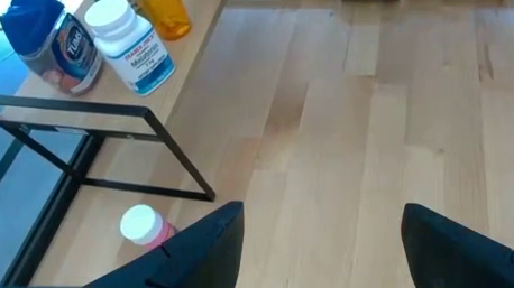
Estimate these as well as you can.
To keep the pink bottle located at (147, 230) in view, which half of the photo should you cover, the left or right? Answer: right
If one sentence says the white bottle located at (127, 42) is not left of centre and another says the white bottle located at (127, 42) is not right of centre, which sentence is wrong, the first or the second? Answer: the first
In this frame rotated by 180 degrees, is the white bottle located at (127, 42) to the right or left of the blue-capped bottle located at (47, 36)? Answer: left
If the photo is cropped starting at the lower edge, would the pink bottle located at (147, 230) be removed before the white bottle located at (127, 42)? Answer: yes
